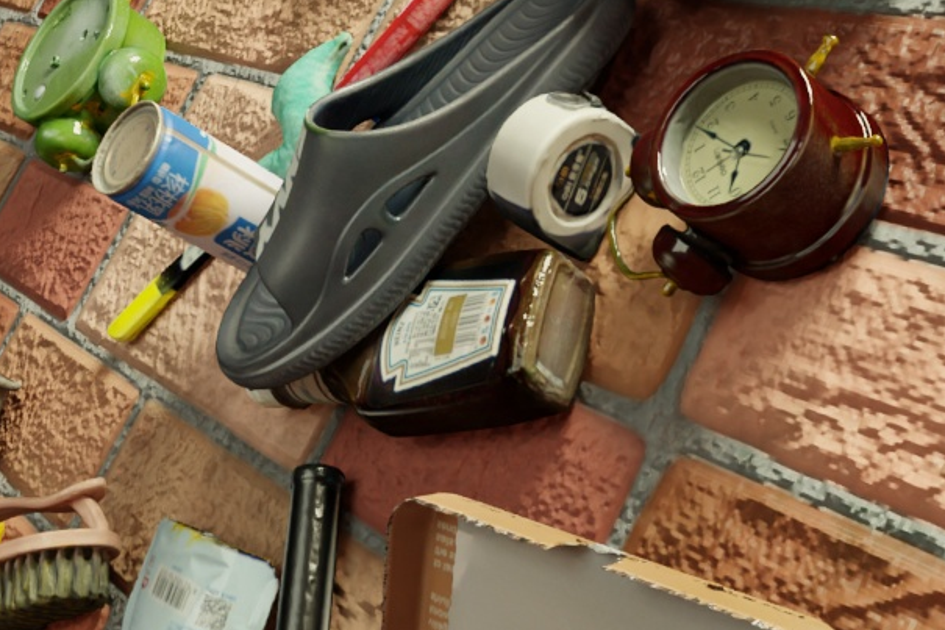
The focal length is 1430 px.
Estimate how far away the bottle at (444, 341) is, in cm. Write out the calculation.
Edges: (253, 394), (592, 326)
Actual size: about 16.2 cm
Apparent size = sqrt((592 - 253)^2 + (394 - 326)^2) = 346 px
Depth = focal length * actual size / apparent size = 1430 * 16.2 / 346 = 67.0 cm
